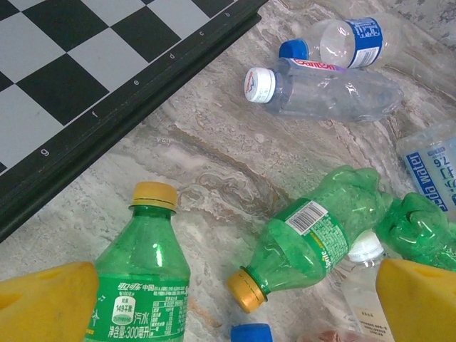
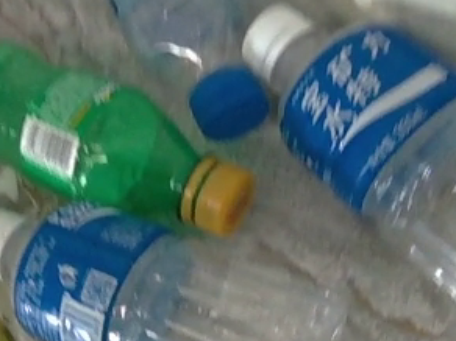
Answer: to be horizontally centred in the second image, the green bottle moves right.
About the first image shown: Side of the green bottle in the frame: left.
